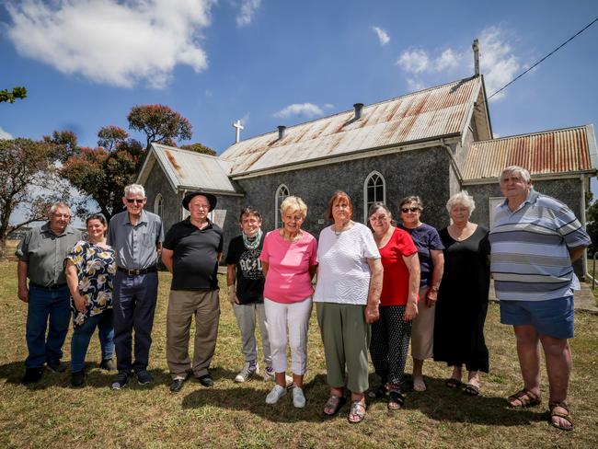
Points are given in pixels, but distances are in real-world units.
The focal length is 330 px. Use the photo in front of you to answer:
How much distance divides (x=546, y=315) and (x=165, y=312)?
7051 millimetres

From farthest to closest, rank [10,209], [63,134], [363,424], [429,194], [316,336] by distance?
[63,134] > [10,209] > [429,194] > [316,336] > [363,424]

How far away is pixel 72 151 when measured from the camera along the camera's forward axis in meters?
28.6

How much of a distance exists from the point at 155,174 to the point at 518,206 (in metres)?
16.2

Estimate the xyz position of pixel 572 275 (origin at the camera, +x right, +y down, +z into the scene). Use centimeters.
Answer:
(267, 50, 321)

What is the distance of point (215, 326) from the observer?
4.08m

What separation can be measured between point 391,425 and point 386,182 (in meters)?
9.35

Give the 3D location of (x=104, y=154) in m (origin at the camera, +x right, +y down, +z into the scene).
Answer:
(-15.81, -5.72, 26.73)

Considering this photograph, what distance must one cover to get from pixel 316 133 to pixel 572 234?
1368 centimetres

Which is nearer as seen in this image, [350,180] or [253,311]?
[253,311]

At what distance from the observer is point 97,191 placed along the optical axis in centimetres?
2480

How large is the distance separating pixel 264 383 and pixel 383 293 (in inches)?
72.4

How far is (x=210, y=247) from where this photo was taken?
13.2 feet

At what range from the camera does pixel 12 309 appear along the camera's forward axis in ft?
24.4

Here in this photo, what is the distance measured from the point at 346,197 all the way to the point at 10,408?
4.06 meters

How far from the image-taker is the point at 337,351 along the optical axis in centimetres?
322

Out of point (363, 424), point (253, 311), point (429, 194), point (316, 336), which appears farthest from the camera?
point (429, 194)

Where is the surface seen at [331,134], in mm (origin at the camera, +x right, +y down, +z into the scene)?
(1462, -4016, 14734)

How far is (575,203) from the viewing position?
1066 cm

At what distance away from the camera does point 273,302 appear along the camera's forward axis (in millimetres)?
3406

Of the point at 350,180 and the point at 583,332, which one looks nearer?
the point at 583,332

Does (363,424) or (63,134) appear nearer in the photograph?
(363,424)

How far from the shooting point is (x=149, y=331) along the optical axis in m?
4.05
